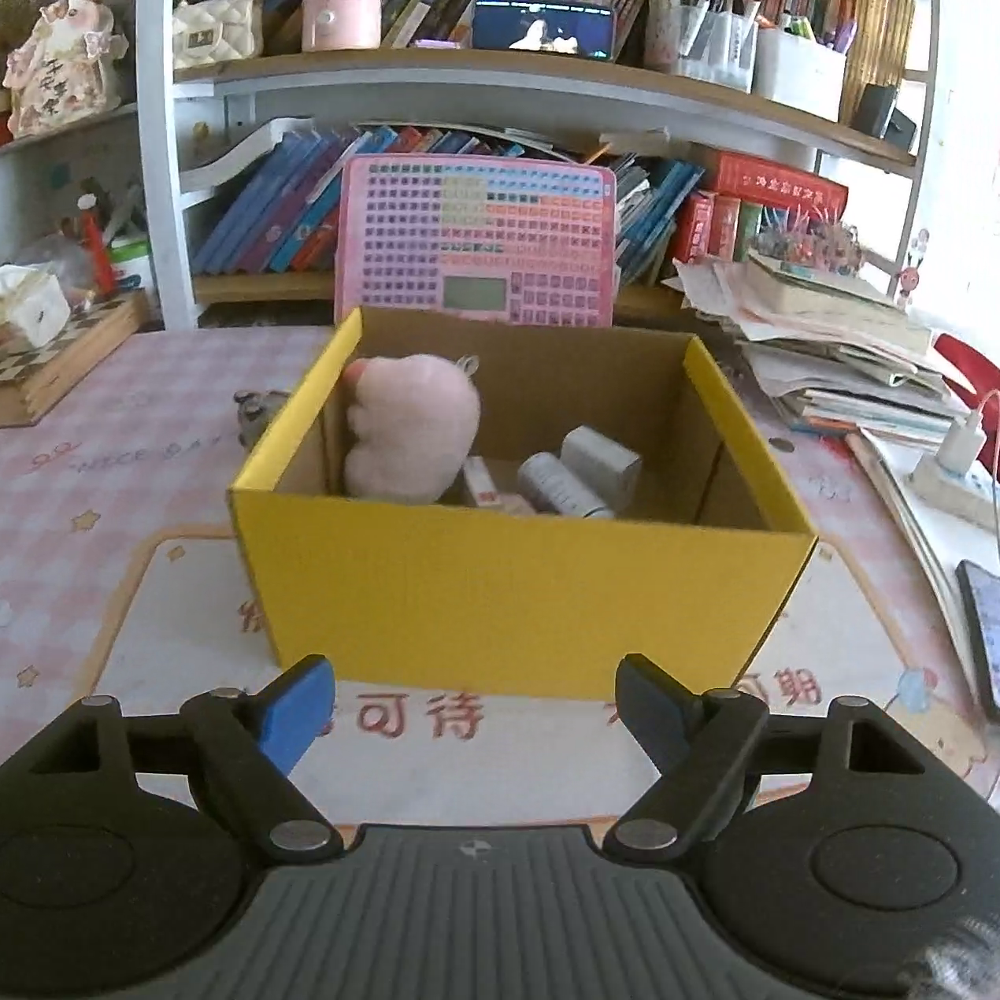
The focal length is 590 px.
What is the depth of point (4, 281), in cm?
48.3
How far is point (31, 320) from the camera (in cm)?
49.3
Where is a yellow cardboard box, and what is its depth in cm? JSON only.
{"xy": [436, 595], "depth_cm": 24.6}
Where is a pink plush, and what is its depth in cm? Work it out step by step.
Position in the image: (414, 413)
Endpoints: (351, 429), (477, 428)
Span in pixels = √((477 - 351)² + (429 - 428)²) = 126 px
Physical span ≈ 7.8 cm
Depth = focal length · physical span / span in pixels = 590 · 7.8 / 126 = 36.5 cm
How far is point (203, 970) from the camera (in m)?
0.03
